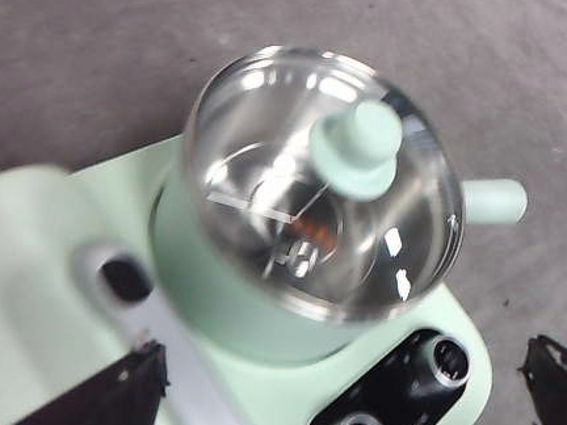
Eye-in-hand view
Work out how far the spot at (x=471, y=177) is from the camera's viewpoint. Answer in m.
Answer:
0.558 meters
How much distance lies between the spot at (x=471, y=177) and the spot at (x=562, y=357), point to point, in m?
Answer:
0.478 meters
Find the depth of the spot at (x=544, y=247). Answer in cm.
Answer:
54.9 centimeters
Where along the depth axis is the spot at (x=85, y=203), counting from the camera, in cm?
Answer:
31.6 centimeters
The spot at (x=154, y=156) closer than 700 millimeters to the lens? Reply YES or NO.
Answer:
YES
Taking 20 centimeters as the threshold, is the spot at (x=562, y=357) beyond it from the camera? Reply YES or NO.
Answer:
NO
